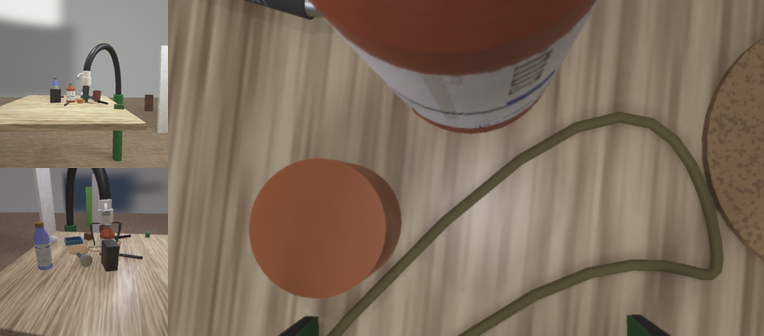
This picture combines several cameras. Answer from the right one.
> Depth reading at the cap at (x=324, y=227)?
Seen from the camera, the cap at (x=324, y=227) lies at a depth of 137 millimeters.
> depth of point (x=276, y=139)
Point (x=276, y=139) has a depth from the camera of 165 millimeters.
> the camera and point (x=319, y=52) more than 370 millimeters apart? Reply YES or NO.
NO
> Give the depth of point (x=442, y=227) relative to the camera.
In camera coordinates, point (x=442, y=227) has a depth of 157 millimeters.
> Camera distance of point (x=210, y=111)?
Point (x=210, y=111) has a depth from the camera of 167 millimeters.
